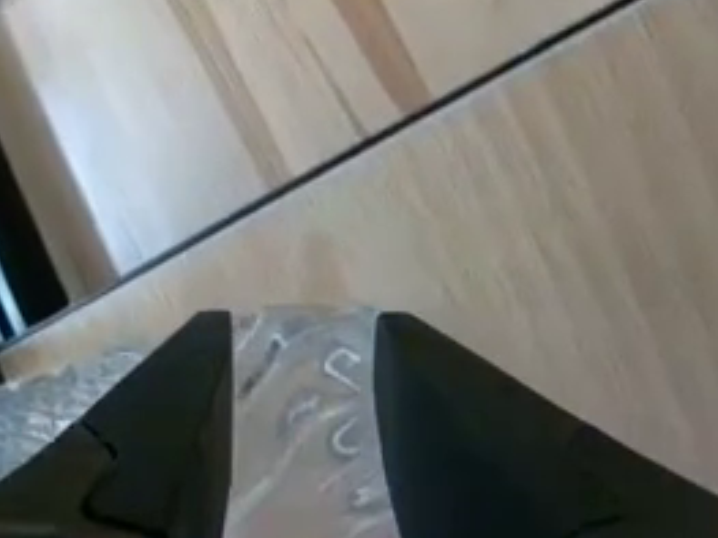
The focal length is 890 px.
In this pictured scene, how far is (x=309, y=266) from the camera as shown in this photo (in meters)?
0.18

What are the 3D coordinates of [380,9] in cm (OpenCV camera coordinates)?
(0.5, -6.1, 20.8)

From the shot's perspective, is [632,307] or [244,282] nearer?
[632,307]

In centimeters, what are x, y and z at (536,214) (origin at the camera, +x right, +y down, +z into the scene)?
(2.9, -0.9, 15.5)

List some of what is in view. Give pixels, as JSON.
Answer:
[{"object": "pink vase", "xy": [298, 520]}]

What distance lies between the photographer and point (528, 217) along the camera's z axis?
0.16 metres

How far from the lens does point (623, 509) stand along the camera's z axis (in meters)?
0.07

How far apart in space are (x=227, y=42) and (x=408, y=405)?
0.16m

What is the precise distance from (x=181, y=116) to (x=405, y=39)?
7.0cm

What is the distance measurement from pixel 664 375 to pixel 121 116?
0.547ft

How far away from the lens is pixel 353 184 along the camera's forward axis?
169mm

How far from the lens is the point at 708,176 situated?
0.465ft

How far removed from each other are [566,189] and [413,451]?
0.07 m

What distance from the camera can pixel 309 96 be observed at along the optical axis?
222mm

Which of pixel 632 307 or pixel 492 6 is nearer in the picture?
pixel 632 307

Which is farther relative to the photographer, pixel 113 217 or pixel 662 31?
pixel 113 217

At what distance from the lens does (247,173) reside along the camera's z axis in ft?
0.77

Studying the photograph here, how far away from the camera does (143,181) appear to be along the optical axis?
9.98 inches
